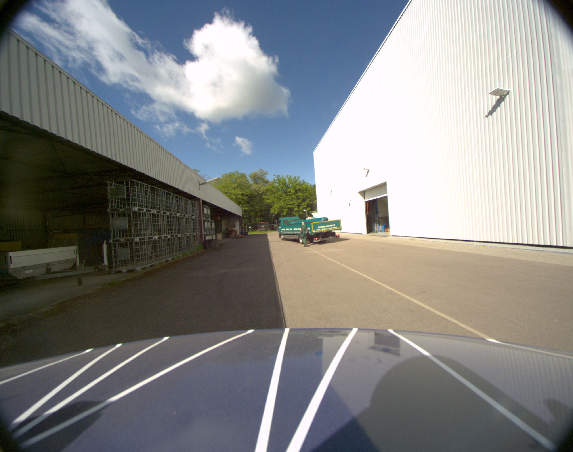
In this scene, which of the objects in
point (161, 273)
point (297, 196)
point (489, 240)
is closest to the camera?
point (161, 273)

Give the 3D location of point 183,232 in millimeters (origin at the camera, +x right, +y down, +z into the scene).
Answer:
(-7301, 291, 14073)

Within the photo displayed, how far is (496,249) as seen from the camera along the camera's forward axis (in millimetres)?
8137

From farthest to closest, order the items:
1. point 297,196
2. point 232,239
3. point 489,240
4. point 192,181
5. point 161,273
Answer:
1. point 297,196
2. point 232,239
3. point 192,181
4. point 489,240
5. point 161,273

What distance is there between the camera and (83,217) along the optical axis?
21267 mm

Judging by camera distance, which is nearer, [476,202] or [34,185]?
[476,202]

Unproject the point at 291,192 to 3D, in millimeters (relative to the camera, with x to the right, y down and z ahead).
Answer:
(1033, -9974, 55984)

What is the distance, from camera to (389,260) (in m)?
8.08

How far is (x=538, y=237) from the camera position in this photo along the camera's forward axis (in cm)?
706

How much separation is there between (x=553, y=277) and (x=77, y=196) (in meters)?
24.8

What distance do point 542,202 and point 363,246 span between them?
715 centimetres

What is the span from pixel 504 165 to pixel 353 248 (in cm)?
725

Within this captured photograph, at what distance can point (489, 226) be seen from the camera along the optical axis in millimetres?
8638

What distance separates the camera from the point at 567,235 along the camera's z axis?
6.38 m

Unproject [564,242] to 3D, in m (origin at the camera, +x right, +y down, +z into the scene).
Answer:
(8.90, 0.44, 6.47)

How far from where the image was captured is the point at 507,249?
7849 millimetres

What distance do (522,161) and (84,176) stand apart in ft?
65.7

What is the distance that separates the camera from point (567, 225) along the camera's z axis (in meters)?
6.35

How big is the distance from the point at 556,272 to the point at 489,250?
3328mm

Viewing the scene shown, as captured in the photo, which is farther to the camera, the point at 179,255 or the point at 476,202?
the point at 179,255

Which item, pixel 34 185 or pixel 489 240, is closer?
pixel 489 240

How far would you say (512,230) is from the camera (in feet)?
25.7

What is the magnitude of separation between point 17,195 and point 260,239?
19729 mm
